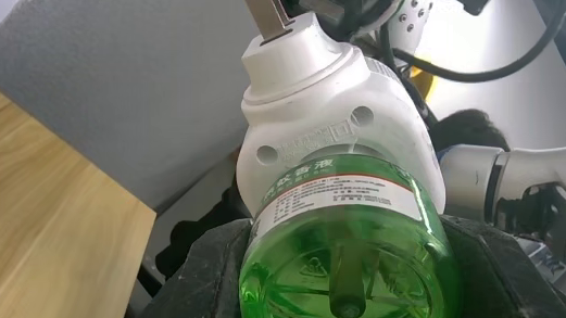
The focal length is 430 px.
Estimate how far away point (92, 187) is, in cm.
48.2
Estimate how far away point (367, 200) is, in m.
0.078
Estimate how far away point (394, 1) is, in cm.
14.5
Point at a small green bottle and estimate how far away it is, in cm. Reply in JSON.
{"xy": [349, 293], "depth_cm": 8.1}
